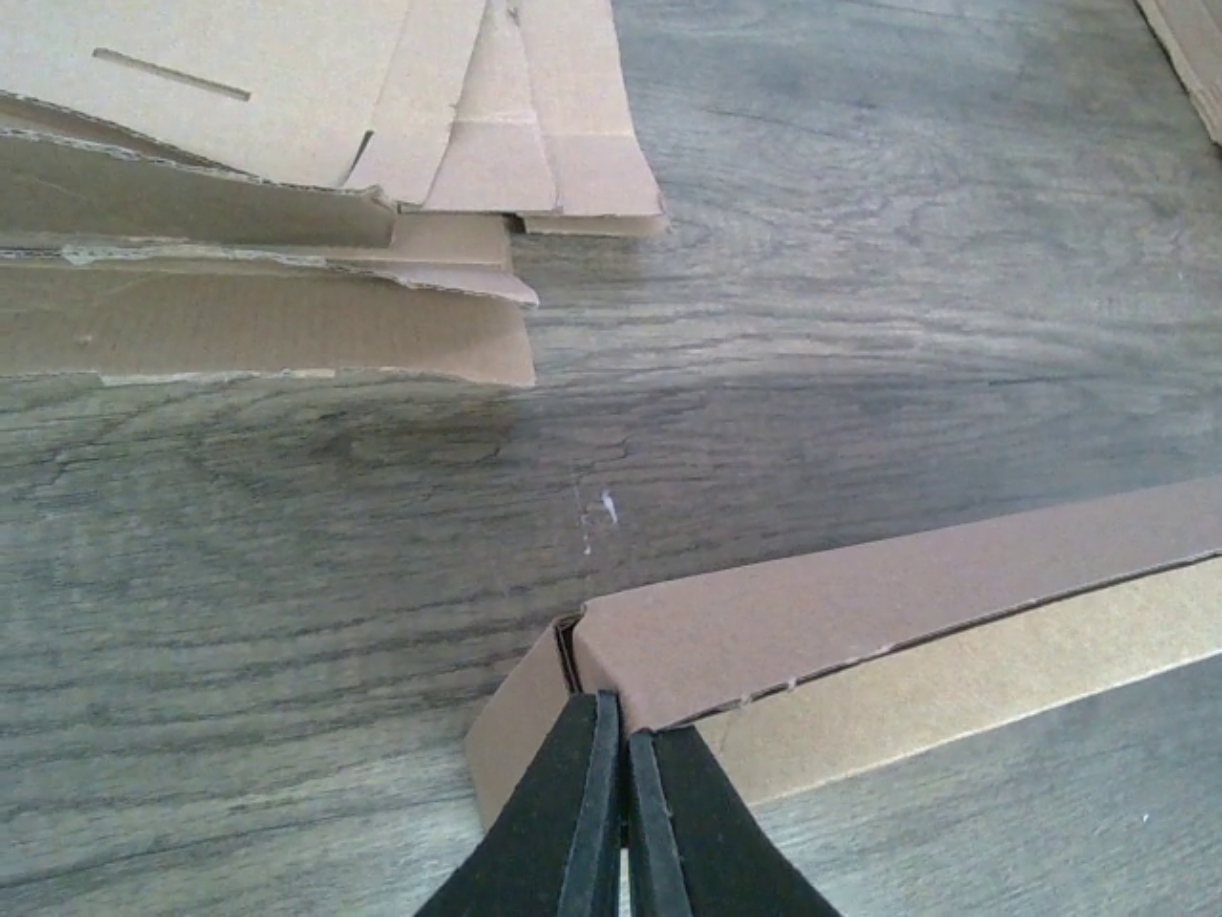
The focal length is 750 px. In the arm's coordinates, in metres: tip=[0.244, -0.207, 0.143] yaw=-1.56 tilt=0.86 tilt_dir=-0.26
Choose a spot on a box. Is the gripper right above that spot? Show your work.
Box: pixel (825, 667)
Where the gripper would land: (490, 756)
Offset right in the image: about 0.026 m
Offset up in the image: about 0.009 m
Image right, in the arm's axes = (cos(yaw), sin(yaw)) = (cos(-1.56), sin(-1.56)) = (0.011, -1.000)
Image up, in the arm's axes = (-sin(yaw), cos(yaw)) = (1.000, 0.011)
Move = offset right * image right + offset up * image up = 0.026 * (0.011, -1.000) + 0.009 * (1.000, 0.011) = (0.009, -0.026) m
Goal = tip + move = (0.244, -0.207) + (0.009, -0.026) = (0.253, -0.233) m
Length of the move = sqrt(0.009^2 + (-0.026)^2) = 0.028 m
Lined up (within 0.02 m)? 0.028 >= 0.02, so no
